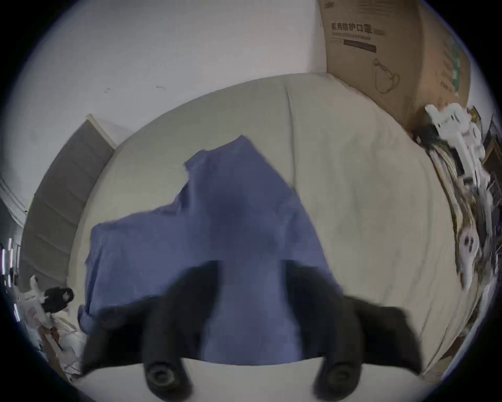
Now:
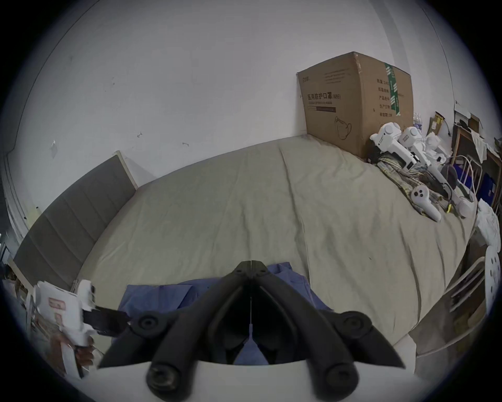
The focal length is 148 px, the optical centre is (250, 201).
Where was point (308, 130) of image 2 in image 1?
[328, 68]
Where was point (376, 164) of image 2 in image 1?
[428, 151]
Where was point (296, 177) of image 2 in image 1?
[307, 146]
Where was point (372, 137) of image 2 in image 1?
[428, 108]
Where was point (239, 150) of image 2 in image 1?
[230, 88]
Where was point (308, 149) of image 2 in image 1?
[330, 95]
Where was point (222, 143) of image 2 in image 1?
[207, 80]
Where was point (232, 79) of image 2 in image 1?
[219, 1]
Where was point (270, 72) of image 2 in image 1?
out of view
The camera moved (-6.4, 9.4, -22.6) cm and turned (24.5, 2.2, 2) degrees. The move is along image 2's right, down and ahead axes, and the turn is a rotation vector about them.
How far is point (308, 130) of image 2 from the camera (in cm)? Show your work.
Same point in image 1: (328, 68)
Lens distortion: too large to triangulate
Depth by eye ≈ 102.0 cm
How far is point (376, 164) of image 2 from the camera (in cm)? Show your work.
Same point in image 1: (428, 151)
Lens distortion: too large to triangulate
Depth by eye ≈ 47.5 cm
